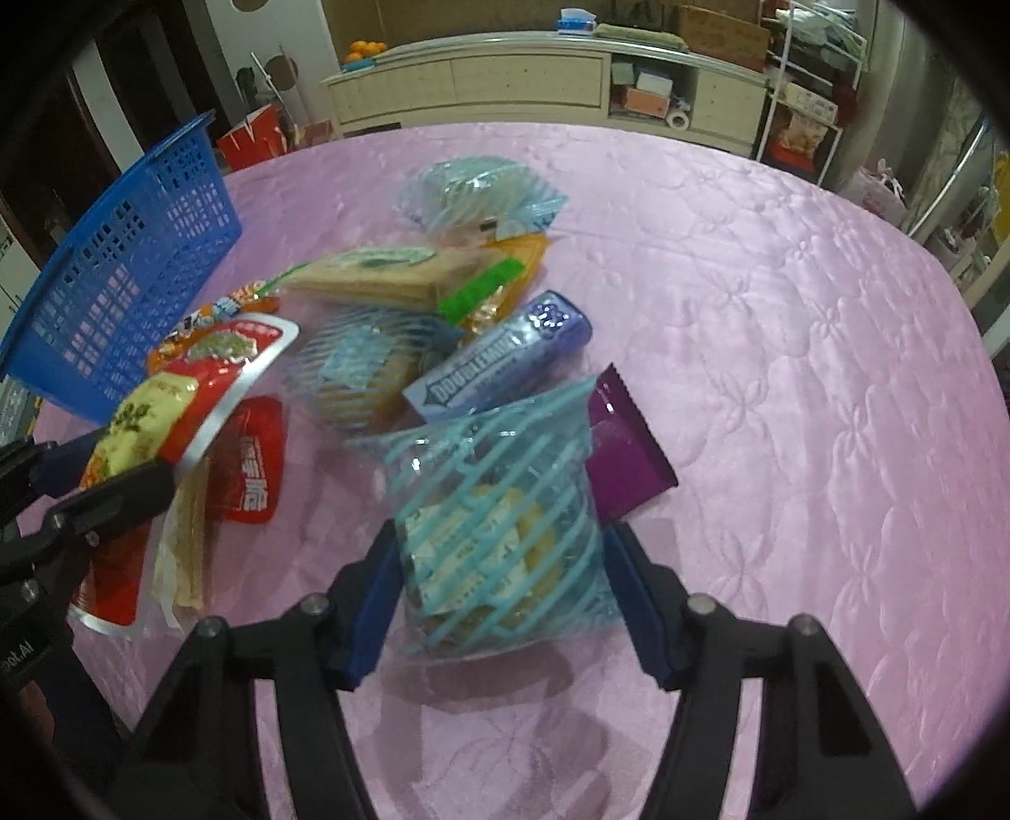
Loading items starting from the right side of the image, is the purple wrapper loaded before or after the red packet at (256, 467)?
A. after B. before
B

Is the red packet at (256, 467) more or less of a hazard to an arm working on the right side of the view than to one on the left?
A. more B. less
B

